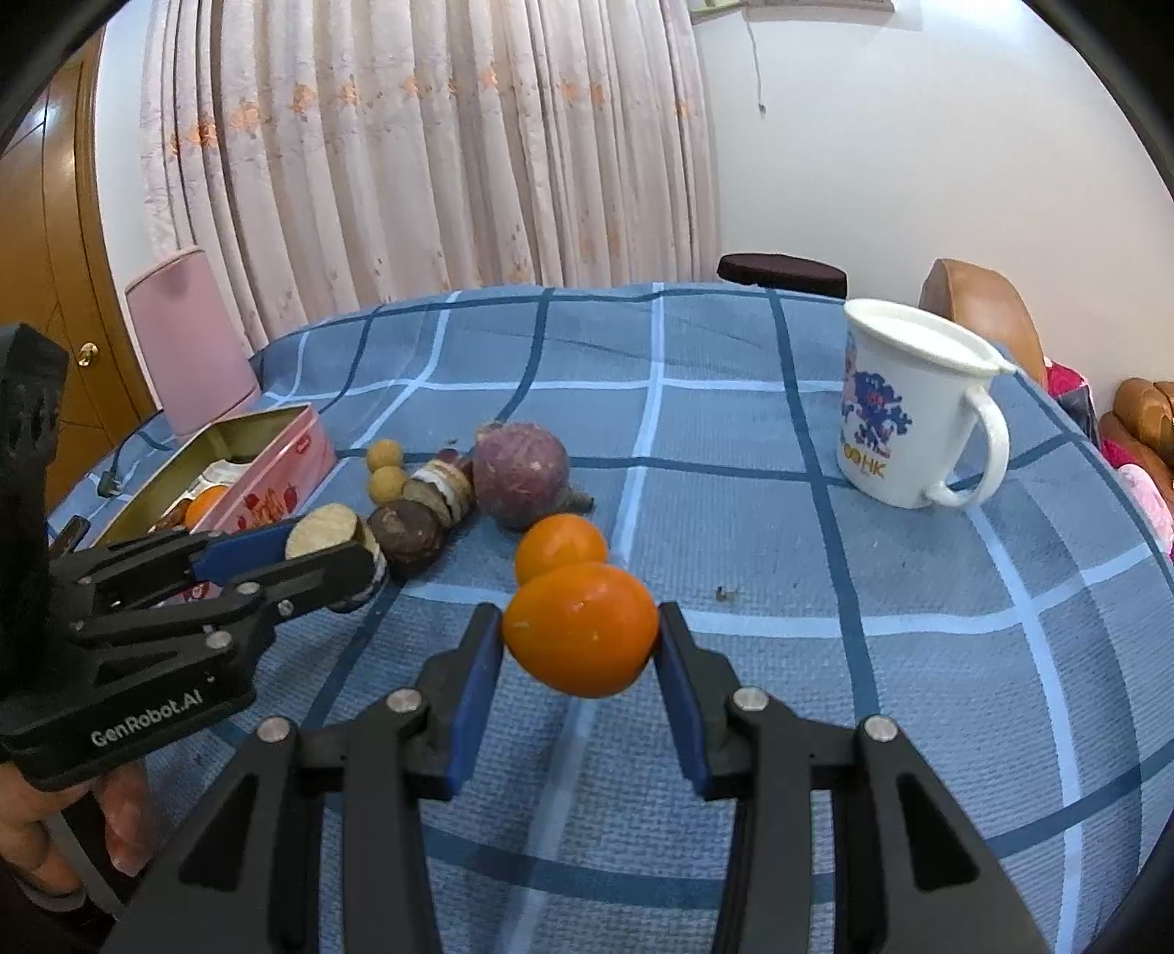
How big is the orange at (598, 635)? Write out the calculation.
True span ≈ 3.5 cm
Edges: (520, 587), (645, 664)
Span in pixels = sqrt((645 - 520)^2 + (664 - 587)^2) = 147 px
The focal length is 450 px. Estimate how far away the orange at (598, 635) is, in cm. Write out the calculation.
Depth = focal length * true span / span in pixels = 450 * 3.5 / 147 = 10.7 cm
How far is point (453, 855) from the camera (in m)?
0.104
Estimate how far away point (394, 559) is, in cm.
19.5
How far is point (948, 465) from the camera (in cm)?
17.8
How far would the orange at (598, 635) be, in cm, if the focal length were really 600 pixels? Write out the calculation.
Depth = focal length * true span / span in pixels = 600 * 3.5 / 147 = 14.3 cm
